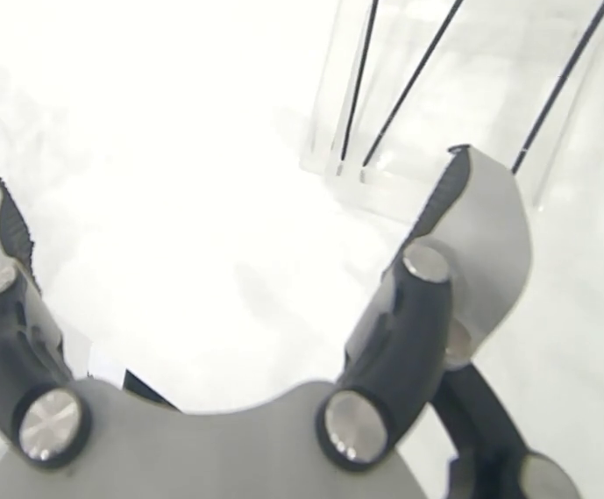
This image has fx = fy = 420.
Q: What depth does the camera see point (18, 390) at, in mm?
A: 59 mm
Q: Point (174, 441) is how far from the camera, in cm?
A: 5.8 cm
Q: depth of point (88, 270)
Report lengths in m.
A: 0.322 m
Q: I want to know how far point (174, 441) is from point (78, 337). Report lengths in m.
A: 0.353 m
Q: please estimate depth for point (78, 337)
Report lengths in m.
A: 0.353 m
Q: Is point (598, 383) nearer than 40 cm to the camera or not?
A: Yes
